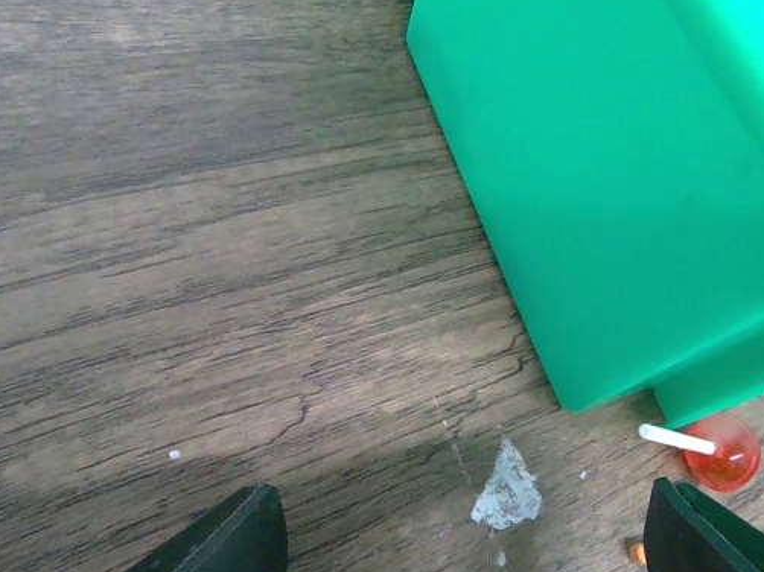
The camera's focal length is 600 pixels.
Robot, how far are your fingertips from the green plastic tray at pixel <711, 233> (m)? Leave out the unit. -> 0.06
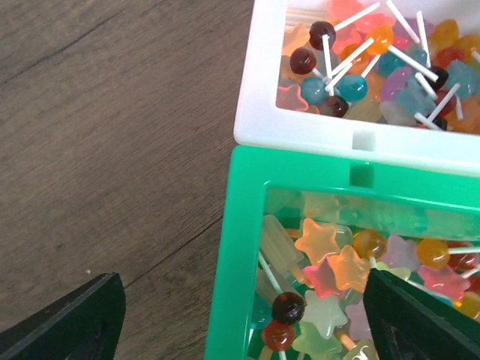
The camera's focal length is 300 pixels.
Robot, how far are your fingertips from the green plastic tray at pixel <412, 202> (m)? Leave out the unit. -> 0.06
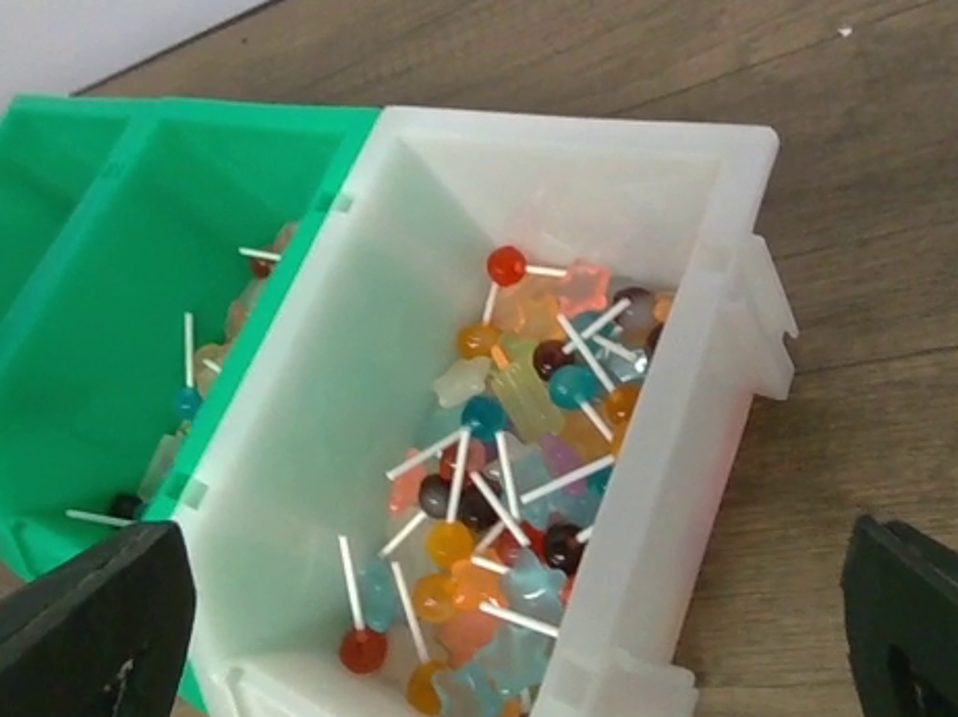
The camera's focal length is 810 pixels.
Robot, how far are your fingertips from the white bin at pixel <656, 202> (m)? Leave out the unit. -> 0.13
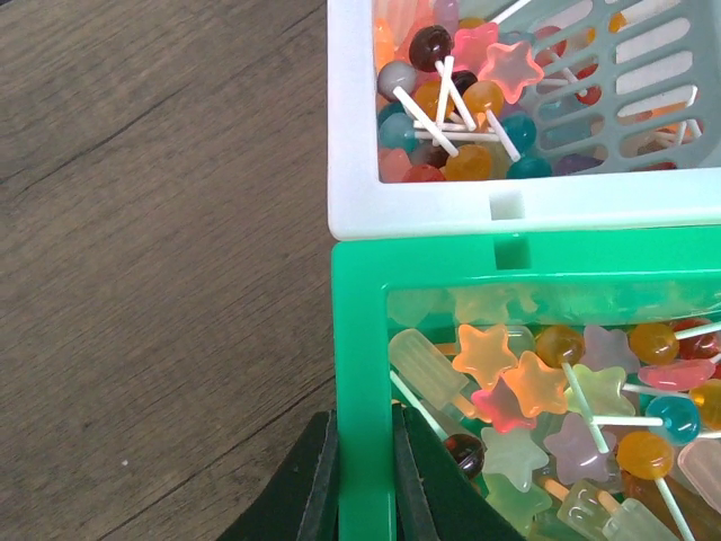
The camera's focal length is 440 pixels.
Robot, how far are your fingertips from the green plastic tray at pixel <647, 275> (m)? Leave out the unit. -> 0.06
